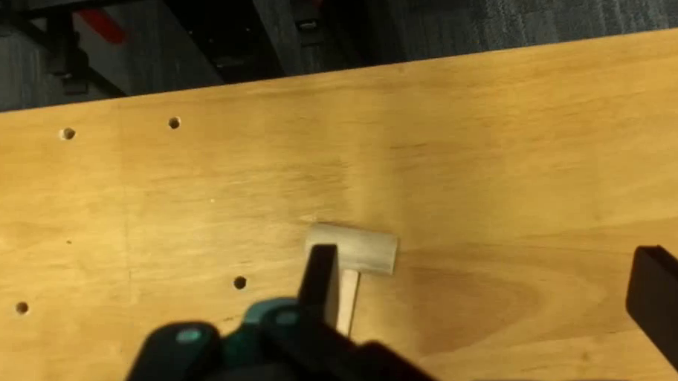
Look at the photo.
(1) Check whether the distance from the camera to the mallet located at (x=361, y=249) is below 52 centimetres. Return a boolean.
Solution: True
(2) Would you say the spot at (x=496, y=5) or the spot at (x=633, y=111) is farther from the camera?
Solution: spot at (x=496, y=5)
(3) Can you estimate how far the spot at (x=496, y=5) is from the spot at (x=423, y=345)? In cm, please. Leave out the unit.
Solution: 101.2
(4) Could you work out the distance between the mallet located at (x=361, y=249) and the spot at (x=443, y=226)? In cm, please. Leave out the unit.
Solution: 6.7
(5) Depth of the spot at (x=423, y=345) from the viewer? In cm, please. Leave out the unit.
Solution: 38.2
(6) Taking depth into account, what's the distance between the spot at (x=495, y=28) and the spot at (x=667, y=238)? In cm, please. Leave out the unit.
Solution: 91.1
